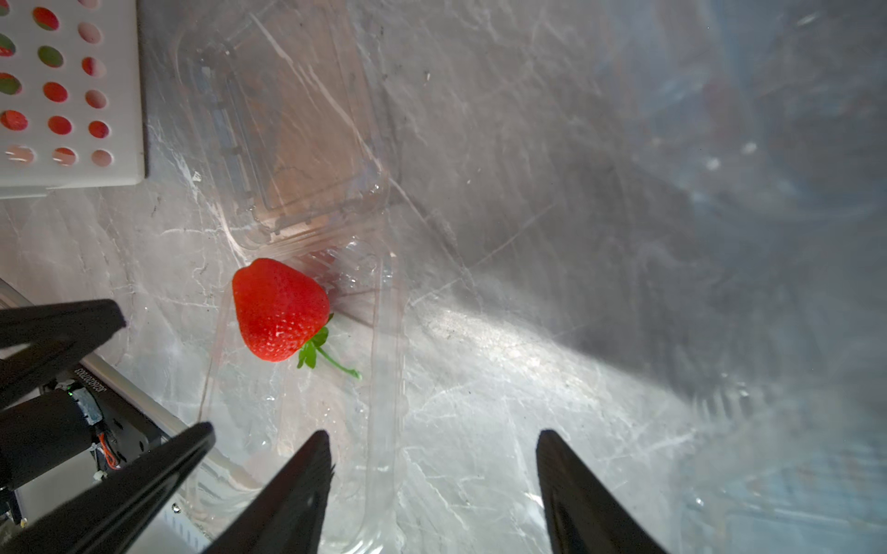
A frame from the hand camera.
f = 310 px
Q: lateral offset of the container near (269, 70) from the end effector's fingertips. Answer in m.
0.081 meters to the left

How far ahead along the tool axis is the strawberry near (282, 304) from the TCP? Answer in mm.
~54 millimeters

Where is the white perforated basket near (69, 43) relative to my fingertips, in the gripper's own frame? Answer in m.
0.191 meters to the left / 0.115 meters up / 0.128 meters forward

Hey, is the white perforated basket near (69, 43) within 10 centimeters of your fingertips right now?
no

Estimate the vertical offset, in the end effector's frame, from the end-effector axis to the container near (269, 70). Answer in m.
0.102 meters up

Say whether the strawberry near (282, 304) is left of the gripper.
yes

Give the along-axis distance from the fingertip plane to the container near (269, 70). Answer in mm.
~110 millimeters

